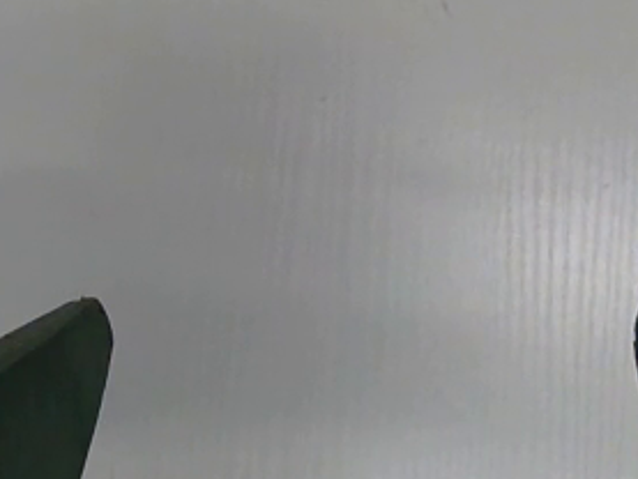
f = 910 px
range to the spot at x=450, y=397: 11.6 inches.
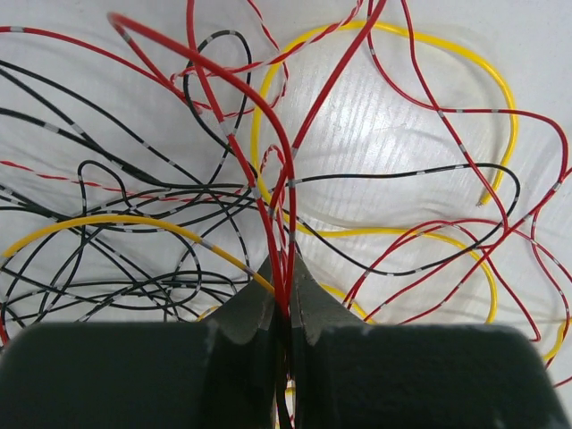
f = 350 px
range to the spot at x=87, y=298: 7.1 inches.
